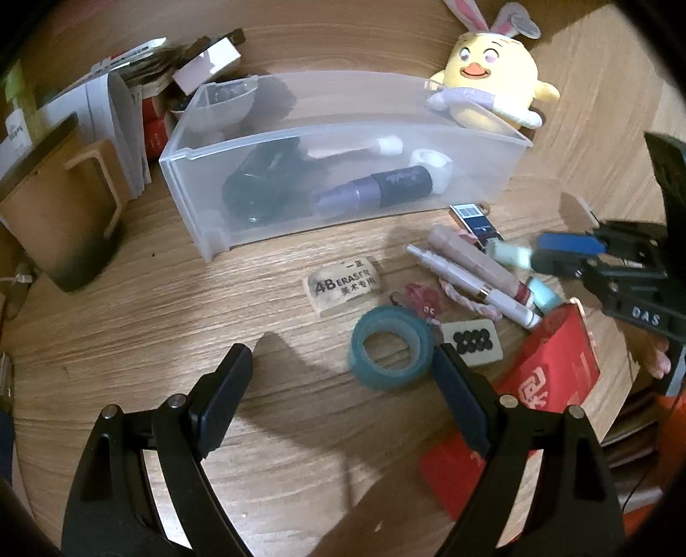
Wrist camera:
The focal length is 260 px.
Measuring how far the domino tile near <472, 343> is from the eraser, with the tape's end hooked on the eraser, which way does the tape run across the photo: left or right?

Right

The red envelope never gets reached by a sideways scan starting at the image centre if the scan goes which way, left or right?

Left

Should a gripper that must stay clear of the domino tile near <472, 343> avoid moving left from the eraser, as seen by the camera?

No

If the robot visits the red envelope first and then the teal tape roll, which way does it travel between them, left or right?

Left

To set a sponge in the same half of the image as the yellow chick plush, should the robot put it in the left or right half?

Right

Sorting the eraser and the yellow chick plush by pixel row counted from the top, smallest first, which ends up first in the list: the yellow chick plush or the eraser?

The yellow chick plush

